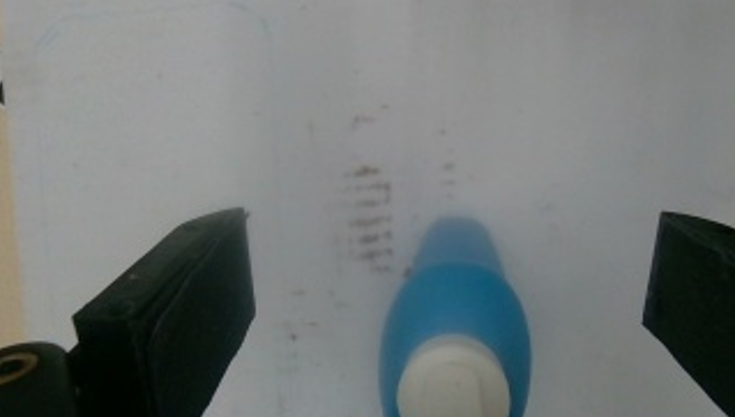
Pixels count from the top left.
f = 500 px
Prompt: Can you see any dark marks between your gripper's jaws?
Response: Yes, there are dark smudges between the jaws.

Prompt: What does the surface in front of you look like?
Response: It is a plain whitish surface with some dark smudges and scuff marks on it.

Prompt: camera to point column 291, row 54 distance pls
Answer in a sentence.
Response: In this image, the depth of point column 291, row 54 is roughly 33.9 cm.

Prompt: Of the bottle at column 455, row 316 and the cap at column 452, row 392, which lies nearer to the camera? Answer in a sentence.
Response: Between the bottle at column 455, row 316 and the cap at column 452, row 392, the one that comes first in depth is the cap.

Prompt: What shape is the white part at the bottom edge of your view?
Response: It looks rounded, with a curved top edge.

